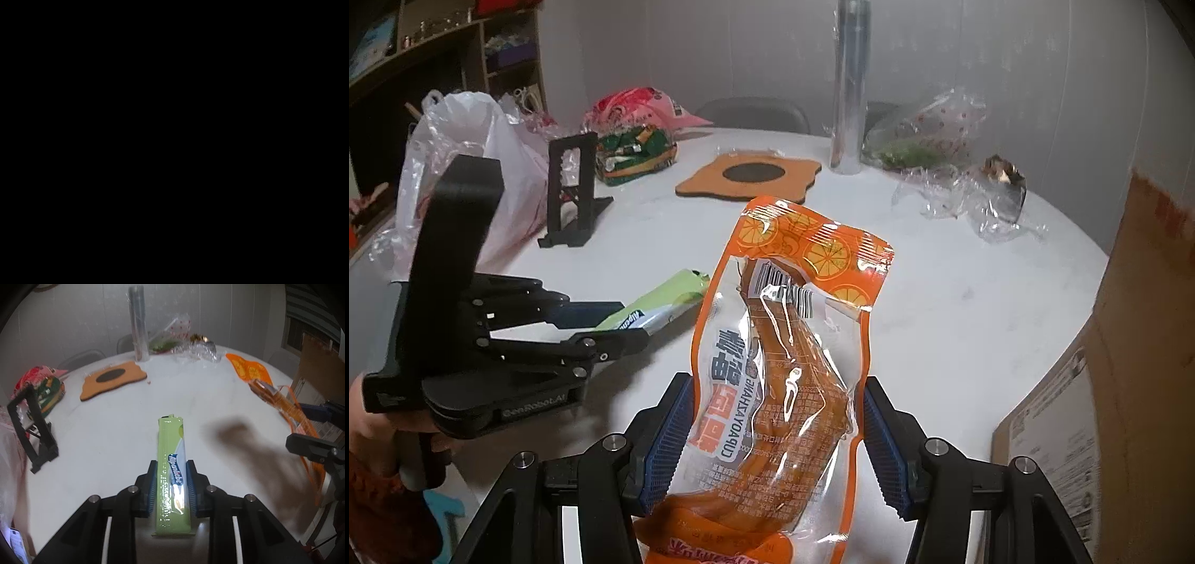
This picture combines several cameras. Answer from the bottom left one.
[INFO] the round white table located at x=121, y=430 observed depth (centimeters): 19
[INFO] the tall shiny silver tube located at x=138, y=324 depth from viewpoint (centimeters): 32
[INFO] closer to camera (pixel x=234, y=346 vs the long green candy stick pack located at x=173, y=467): long green candy stick pack located at x=173, y=467
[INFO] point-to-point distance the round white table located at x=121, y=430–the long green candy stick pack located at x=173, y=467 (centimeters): 12
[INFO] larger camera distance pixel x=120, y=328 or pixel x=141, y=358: pixel x=120, y=328
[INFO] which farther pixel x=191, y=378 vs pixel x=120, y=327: pixel x=120, y=327
